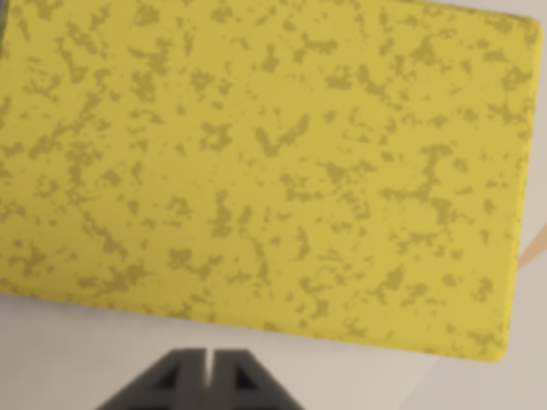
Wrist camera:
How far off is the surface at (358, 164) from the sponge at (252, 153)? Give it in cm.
2 centimetres

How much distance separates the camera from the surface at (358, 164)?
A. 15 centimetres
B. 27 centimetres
A.

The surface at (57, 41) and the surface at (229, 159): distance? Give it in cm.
4 centimetres

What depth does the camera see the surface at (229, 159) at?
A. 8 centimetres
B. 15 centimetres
B.

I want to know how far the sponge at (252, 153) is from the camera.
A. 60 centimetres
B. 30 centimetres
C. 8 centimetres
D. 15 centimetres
D.

